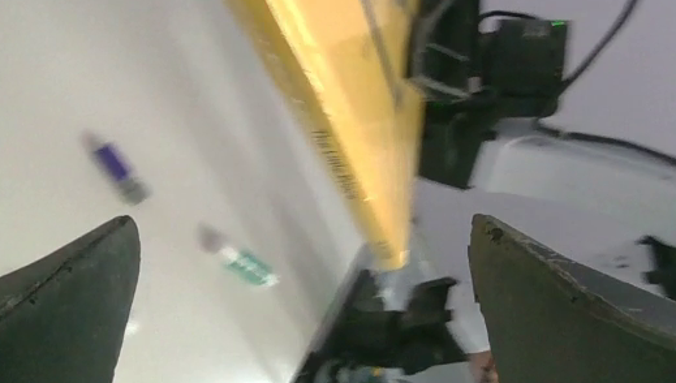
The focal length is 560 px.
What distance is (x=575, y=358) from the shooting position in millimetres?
94

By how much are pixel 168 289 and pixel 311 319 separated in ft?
0.711

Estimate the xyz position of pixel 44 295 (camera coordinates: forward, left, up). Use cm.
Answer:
(9.4, 5.0, -1.8)

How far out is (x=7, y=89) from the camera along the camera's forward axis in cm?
36.0

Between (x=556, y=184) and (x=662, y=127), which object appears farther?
(x=662, y=127)

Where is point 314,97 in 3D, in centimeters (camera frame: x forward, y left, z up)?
(15.9, 0.7, 2.7)

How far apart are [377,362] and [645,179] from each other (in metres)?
0.343

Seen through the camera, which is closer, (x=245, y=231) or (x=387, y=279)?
(x=245, y=231)

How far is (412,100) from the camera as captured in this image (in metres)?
0.281

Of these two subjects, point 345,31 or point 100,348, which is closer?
point 100,348

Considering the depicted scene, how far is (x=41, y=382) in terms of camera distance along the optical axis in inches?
3.67

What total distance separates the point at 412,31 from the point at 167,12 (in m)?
0.313

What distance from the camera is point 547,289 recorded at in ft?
0.337

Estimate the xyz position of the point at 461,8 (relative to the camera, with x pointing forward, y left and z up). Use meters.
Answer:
(0.330, -0.073, 0.109)

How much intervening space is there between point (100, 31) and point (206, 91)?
124mm

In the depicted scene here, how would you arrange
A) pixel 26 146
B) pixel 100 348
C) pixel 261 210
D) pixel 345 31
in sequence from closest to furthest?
pixel 100 348, pixel 345 31, pixel 26 146, pixel 261 210

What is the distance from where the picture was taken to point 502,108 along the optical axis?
1.381 feet

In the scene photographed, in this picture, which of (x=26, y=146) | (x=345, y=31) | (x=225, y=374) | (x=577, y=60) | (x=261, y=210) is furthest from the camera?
(x=577, y=60)

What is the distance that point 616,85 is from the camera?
73.7cm

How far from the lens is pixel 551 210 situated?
859 millimetres

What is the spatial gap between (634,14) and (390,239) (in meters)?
0.609

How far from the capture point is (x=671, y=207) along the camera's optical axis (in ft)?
1.398
